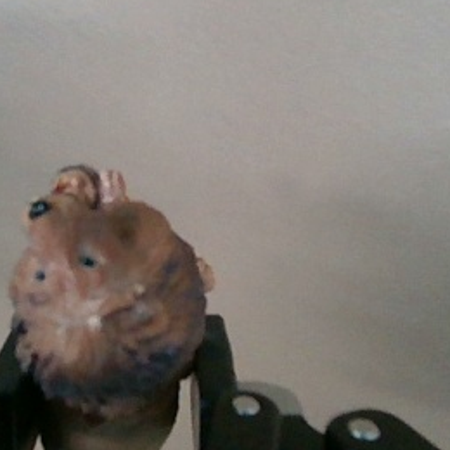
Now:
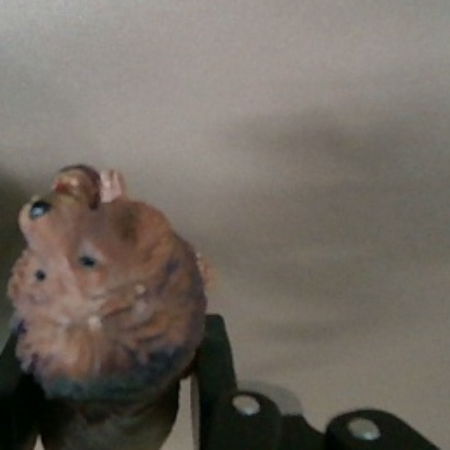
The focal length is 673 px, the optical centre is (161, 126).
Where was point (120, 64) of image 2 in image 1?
out of view
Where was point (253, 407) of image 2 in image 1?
on the gripper
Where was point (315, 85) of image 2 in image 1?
out of view
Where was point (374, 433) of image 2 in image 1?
on the gripper
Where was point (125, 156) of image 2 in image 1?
out of view
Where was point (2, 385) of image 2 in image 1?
on the gripper
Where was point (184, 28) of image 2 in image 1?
out of view
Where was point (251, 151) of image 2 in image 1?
out of view
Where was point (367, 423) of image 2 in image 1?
on the gripper
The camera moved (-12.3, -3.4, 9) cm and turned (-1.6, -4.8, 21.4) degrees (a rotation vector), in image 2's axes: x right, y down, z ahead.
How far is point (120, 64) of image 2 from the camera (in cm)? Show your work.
In image 1: out of view, so can't triangulate
Estimated depth ≈ 24.4 cm
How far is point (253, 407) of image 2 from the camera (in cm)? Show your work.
In image 1: it moves with the camera, so can't triangulate
Estimated depth ≈ 11.7 cm
